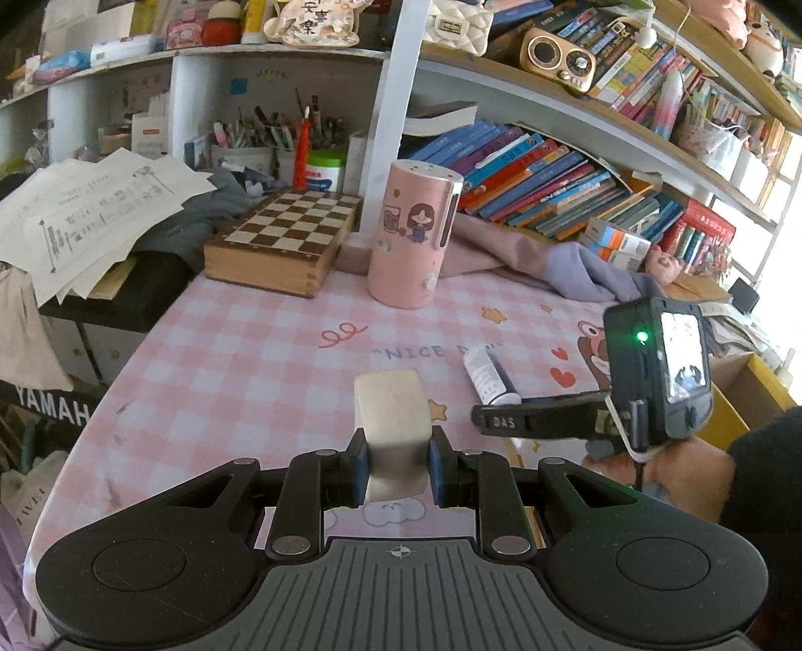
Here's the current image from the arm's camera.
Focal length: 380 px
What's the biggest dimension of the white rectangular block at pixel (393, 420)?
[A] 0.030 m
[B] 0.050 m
B
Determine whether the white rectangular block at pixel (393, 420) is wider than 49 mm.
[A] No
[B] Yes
A
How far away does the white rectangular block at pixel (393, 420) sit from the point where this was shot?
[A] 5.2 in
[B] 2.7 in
A
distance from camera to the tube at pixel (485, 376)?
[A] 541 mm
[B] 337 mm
B
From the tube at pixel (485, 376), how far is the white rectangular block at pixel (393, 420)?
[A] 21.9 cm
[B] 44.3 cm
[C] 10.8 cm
A
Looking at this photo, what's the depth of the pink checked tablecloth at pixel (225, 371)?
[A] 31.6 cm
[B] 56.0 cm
A
